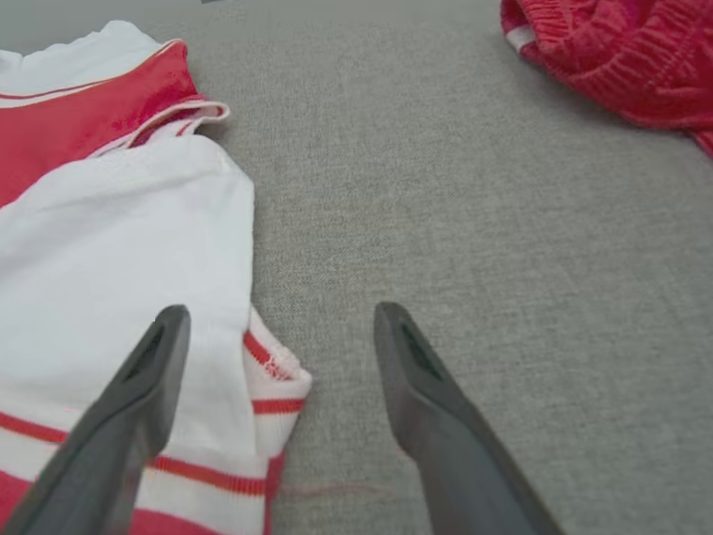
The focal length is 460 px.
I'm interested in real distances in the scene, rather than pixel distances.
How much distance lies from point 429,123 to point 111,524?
7.14 inches

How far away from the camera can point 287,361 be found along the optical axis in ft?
0.419

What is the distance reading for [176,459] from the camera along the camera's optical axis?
10.8 centimetres

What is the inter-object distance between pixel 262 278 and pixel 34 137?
5.79 inches

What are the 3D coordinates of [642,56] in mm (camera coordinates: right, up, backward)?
(94, 70, -171)

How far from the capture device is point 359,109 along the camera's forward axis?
20.9cm

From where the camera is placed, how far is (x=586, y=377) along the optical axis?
5.20 inches

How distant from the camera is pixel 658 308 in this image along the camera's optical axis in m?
0.145

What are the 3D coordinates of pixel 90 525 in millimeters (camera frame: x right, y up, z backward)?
(-35, -35, -56)

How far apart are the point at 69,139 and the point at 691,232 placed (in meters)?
0.243

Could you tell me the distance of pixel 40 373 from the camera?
0.381 ft

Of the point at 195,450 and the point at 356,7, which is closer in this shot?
the point at 195,450

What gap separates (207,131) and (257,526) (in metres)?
0.166

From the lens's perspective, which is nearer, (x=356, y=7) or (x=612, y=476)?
(x=612, y=476)

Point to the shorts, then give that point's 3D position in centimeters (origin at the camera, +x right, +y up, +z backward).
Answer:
[707, 41], at (11.4, 7.4, -17.0)

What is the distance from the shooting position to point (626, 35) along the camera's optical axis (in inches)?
6.91

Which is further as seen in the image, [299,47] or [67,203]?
[299,47]

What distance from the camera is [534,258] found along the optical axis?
0.510ft
